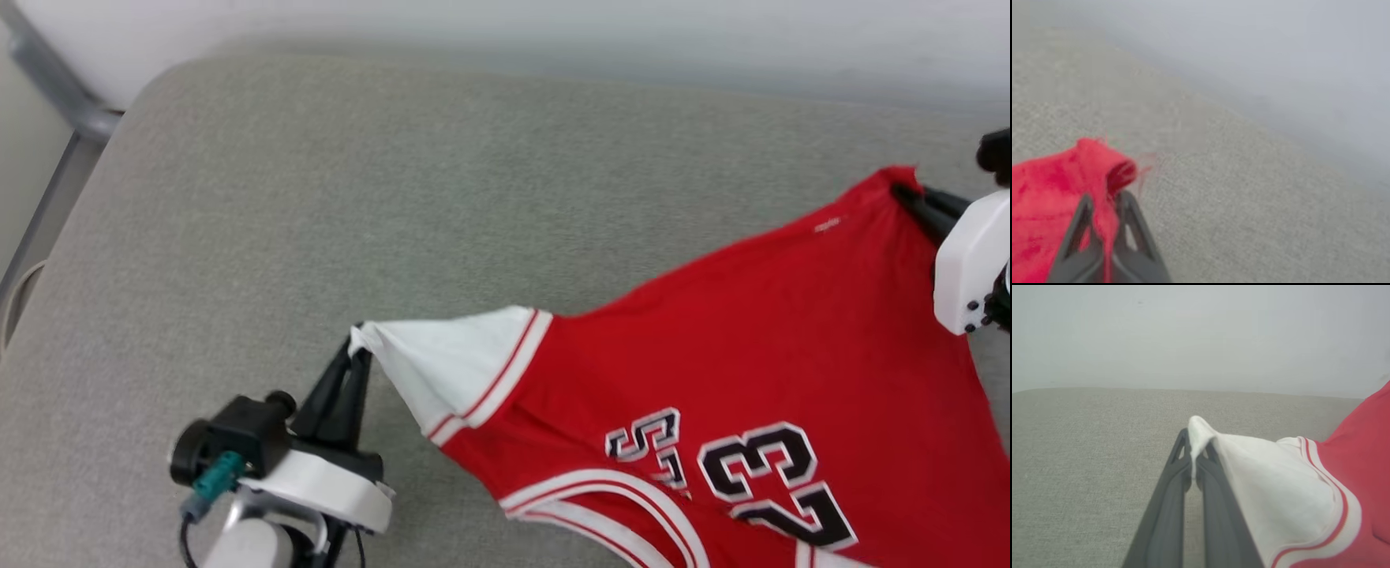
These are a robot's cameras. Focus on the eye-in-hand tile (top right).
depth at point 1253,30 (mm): 437
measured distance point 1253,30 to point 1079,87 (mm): 218
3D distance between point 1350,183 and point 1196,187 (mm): 133
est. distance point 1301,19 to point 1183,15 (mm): 121
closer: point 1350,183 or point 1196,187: point 1196,187
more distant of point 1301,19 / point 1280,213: point 1301,19
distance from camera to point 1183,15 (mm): 450
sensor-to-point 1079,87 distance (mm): 290
